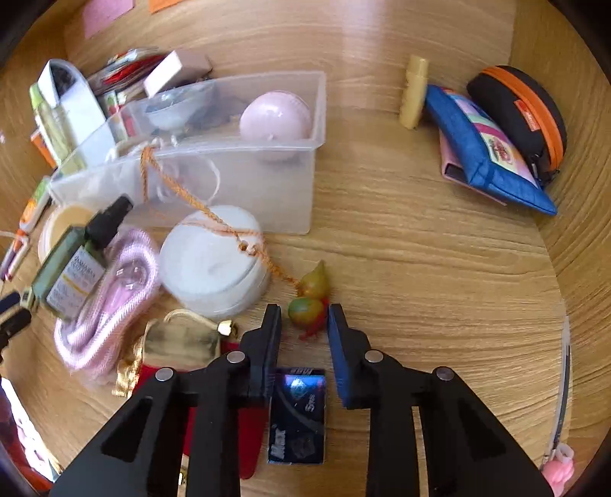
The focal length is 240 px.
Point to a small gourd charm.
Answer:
(307, 311)

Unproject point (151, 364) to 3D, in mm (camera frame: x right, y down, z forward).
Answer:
(-72, 53, 87)

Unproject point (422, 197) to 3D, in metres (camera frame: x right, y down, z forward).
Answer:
(0.103, -0.049, 0.181)

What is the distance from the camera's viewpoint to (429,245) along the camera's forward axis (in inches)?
6.03

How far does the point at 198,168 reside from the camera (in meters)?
0.114

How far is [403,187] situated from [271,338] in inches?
6.64

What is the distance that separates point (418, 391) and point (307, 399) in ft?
0.184

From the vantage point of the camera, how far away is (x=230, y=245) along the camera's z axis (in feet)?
0.400

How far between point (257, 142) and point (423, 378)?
0.395ft

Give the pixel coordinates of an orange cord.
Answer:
[198,203]

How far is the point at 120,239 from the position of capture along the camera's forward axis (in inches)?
5.26

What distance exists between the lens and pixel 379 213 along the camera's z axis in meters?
0.171

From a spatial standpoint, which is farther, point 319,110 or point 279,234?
point 279,234

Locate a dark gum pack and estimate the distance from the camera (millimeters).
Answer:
(298, 415), 92 millimeters

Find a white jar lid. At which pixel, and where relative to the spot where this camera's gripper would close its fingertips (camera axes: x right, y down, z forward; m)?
[214,256], offset (-0.047, -0.035, -0.011)

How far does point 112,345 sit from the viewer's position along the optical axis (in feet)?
0.332

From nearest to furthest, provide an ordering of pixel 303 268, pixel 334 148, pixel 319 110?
pixel 319 110 < pixel 303 268 < pixel 334 148

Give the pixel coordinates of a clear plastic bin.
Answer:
[229, 168]

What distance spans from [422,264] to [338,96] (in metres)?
0.266

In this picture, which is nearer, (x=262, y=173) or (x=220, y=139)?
(x=262, y=173)

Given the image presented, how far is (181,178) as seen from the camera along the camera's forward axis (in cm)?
12.1

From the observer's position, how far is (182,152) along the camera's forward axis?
103 mm
